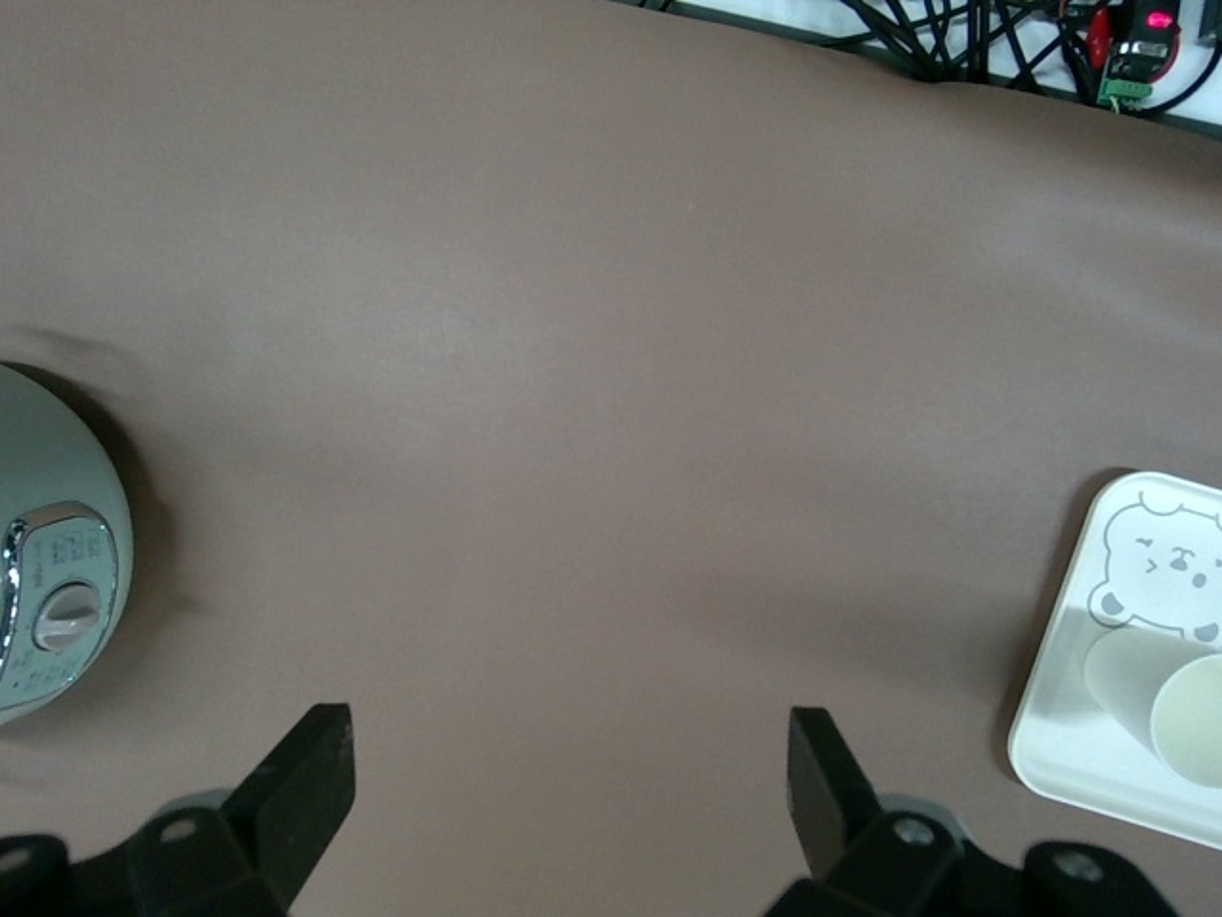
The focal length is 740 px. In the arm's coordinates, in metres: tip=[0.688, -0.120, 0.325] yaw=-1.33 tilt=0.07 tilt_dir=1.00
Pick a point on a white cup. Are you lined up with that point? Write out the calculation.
White cup: at (1156, 679)
Spot straight below the gripper: (625, 540)
Error right in the picture ~ 0.297 m
Error up in the picture ~ -0.070 m
Picture right, in the arm's axes = (cos(yaw), sin(yaw)) = (cos(-1.33), sin(-1.33)) = (0.238, -0.971)
Picture up, in the arm's axes = (-sin(yaw), cos(yaw)) = (0.971, 0.238)
Move = error right * picture right + error up * picture up = 0.297 * (0.238, -0.971) + (-0.070) * (0.971, 0.238) = (0.003, -0.305) m
Target = tip + move = (0.688, -0.120) + (0.003, -0.305) = (0.691, -0.425) m
Length of the move = sqrt(0.003**2 + (-0.305)**2) = 0.305 m
Lined up (within 0.02 m)? 0.305 >= 0.02, so no
